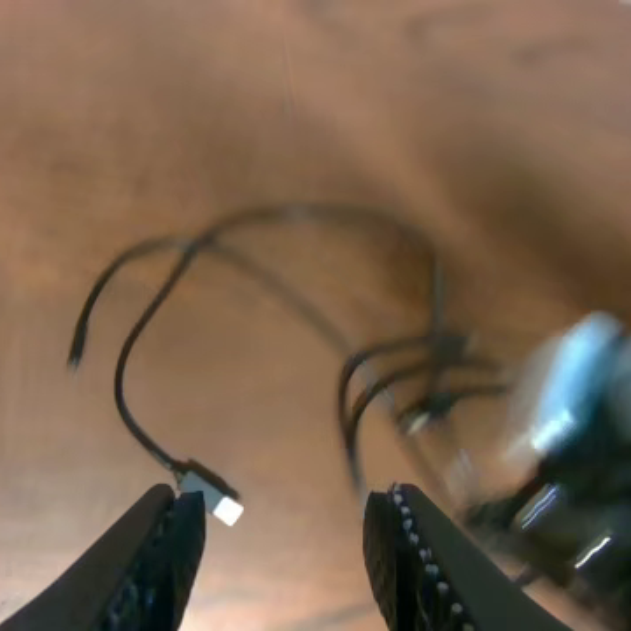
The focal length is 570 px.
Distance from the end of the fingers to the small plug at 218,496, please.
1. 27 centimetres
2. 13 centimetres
1
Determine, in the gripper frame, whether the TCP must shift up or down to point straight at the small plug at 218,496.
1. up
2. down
2
